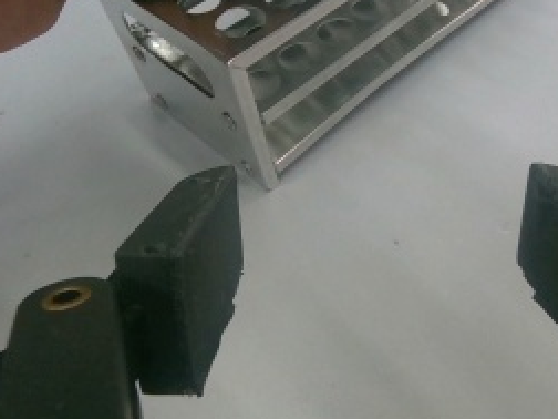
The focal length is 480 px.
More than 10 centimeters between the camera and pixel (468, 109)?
Yes.
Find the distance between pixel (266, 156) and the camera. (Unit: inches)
8.2 inches.
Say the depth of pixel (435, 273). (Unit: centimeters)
18.5 centimeters.
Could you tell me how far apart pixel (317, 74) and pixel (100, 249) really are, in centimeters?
12.1 centimeters.
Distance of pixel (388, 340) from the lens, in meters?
0.173 meters.
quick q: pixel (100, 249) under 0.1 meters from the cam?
No.
